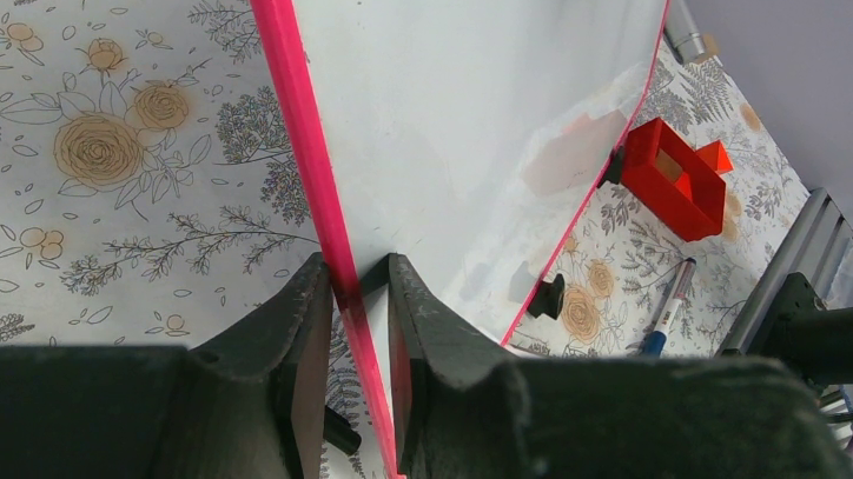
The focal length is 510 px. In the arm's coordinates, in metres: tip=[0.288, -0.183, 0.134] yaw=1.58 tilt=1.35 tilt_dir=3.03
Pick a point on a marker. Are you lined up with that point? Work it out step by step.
Marker: at (655, 340)
Going straight down, the gripper lands at: (357, 265)
Gap right in the image ≈ 0.309 m
Gap up in the image ≈ 0.022 m (as if seen from straight overhead; perspective puts the point's pixel below the landing spot)
Image right, in the arm's axes = (cos(yaw), sin(yaw)) = (cos(1.58), sin(1.58)) = (-0.009, 1.000)
Image up, in the arm's axes = (-sin(yaw), cos(yaw)) = (-1.000, -0.009)
Move = gap right × image right + gap up × image up = 0.309 × (-0.009, 1.000) + 0.022 × (-1.000, -0.009) = (-0.025, 0.309) m
Target = tip + move = (0.288, -0.183) + (-0.025, 0.309) = (0.263, 0.126) m
Distance to move = √((-0.025)² + 0.309²) = 0.310 m
Lined up (within 0.02 m)? 0.310 ≥ 0.02, so no
